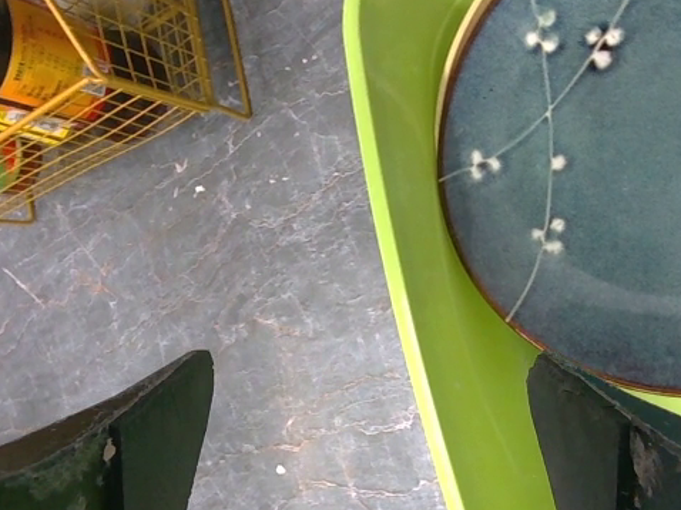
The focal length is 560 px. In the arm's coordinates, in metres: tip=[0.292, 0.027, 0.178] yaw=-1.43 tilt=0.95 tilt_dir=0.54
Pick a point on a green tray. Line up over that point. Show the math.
Green tray: pixel (409, 2)
Going straight down, the gripper lands at: (494, 325)
Offset right in the picture ≈ -0.036 m
Offset up in the picture ≈ 0.148 m
Picture right, in the arm's axes = (cos(yaw), sin(yaw)) = (cos(-1.43), sin(-1.43)) = (0.140, -0.990)
Picture up, in the arm's axes = (-sin(yaw), cos(yaw)) = (0.990, 0.140)
Move = offset right · picture right + offset up · picture up = -0.036 · (0.140, -0.990) + 0.148 · (0.990, 0.140) = (0.141, 0.056) m
Goal = tip + move = (0.292, 0.027) + (0.141, 0.056) = (0.433, 0.083) m
Distance to move = √(0.141² + 0.056²) = 0.152 m
Lined up to begin with (within 0.02 m)? 0.152 ≥ 0.02, so no
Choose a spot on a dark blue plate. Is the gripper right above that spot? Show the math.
Dark blue plate: pixel (637, 134)
Going straight down, the gripper lands at: (494, 325)
Offset right in the picture ≈ 0.058 m
Offset up in the picture ≈ 0.084 m
Picture right, in the arm's axes = (cos(yaw), sin(yaw)) = (cos(-1.43), sin(-1.43)) = (0.140, -0.990)
Picture up, in the arm's axes = (-sin(yaw), cos(yaw)) = (0.990, 0.140)
Move = offset right · picture right + offset up · picture up = 0.058 · (0.140, -0.990) + 0.084 · (0.990, 0.140) = (0.091, -0.046) m
Goal = tip + move = (0.292, 0.027) + (0.091, -0.046) = (0.383, -0.019) m
Distance to move = √(0.091² + (-0.046)²) = 0.102 m
Lined up (within 0.02 m)? 0.102 ≥ 0.02, so no
